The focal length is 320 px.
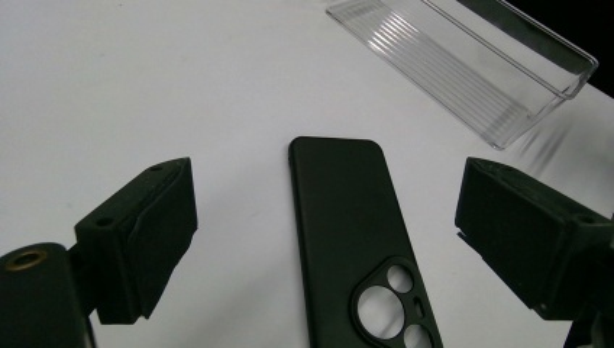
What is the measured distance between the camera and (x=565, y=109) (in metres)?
0.38

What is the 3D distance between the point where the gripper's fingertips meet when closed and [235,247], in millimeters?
110

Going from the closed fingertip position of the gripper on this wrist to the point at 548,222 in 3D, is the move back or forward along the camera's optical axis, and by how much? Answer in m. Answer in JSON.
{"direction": "back", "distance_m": 0.051}

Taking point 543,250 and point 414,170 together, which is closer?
point 543,250

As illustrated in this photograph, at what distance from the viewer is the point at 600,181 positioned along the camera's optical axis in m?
0.32

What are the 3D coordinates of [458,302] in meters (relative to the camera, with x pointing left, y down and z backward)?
(-0.102, 0.087, -0.211)

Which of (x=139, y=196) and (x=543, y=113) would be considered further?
(x=543, y=113)

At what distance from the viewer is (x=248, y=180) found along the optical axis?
8.87 inches

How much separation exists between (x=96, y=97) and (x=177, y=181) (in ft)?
0.69

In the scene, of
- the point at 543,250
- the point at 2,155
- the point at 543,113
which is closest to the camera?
the point at 543,250

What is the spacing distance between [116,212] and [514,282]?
0.279 feet

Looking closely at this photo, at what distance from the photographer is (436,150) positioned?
0.29 metres

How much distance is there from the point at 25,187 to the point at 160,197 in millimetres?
181

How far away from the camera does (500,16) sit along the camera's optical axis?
13.73 inches

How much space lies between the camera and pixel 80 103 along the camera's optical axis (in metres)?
0.23

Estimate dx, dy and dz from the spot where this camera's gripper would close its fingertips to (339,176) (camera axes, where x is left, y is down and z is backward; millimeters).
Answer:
(-14, 0, -122)

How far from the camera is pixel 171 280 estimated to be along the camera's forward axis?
178 millimetres

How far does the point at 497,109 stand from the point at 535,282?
0.34 meters

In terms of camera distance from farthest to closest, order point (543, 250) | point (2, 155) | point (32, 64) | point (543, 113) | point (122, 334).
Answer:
point (543, 113) > point (32, 64) > point (2, 155) > point (122, 334) > point (543, 250)

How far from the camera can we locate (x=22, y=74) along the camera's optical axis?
229 mm

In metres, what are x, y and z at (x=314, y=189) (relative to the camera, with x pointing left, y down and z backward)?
(-0.005, 0.011, -0.223)

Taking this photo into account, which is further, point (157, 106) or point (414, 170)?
point (414, 170)

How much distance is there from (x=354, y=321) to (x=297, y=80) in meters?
0.21

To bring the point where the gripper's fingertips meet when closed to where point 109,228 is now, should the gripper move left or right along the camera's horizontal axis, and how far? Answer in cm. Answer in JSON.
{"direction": "left", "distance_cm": 4.5}

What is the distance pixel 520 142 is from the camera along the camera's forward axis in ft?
1.06

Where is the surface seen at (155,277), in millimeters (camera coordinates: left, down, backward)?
(34, 23, -69)
